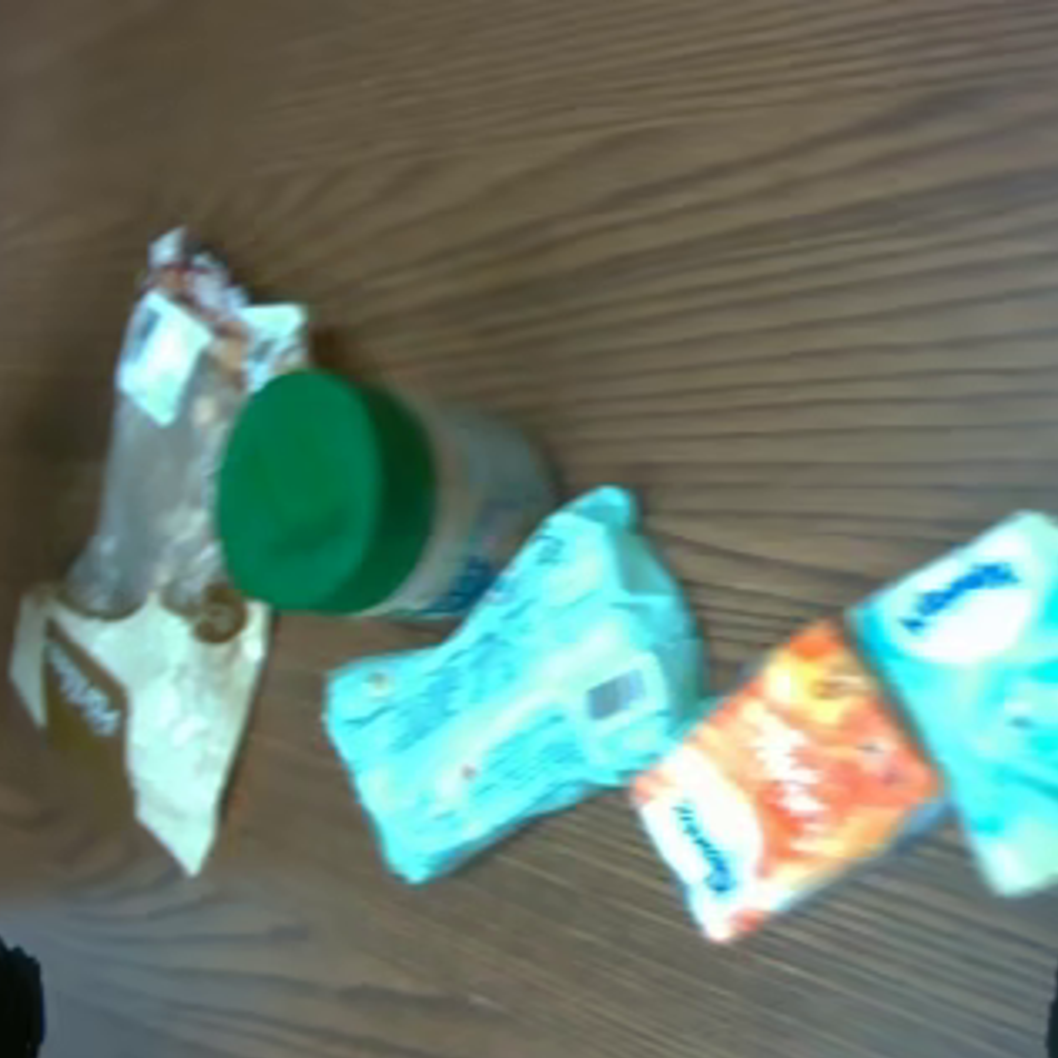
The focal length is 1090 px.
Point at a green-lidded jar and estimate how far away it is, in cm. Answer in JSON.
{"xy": [386, 497], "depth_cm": 27.6}
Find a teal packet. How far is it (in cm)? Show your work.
Pixel: (497, 721)
Edges: (350, 770), (680, 599)
Size in pixels = sqrt((680 - 350)^2 + (770 - 599)^2) = 372 px
Actual size: about 11.4 cm
Distance = focal length * actual size / size in pixels = 1090 * 11.4 / 372 = 33.4 cm
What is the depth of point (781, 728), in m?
0.27
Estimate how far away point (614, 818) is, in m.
0.33
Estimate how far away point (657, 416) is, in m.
0.33
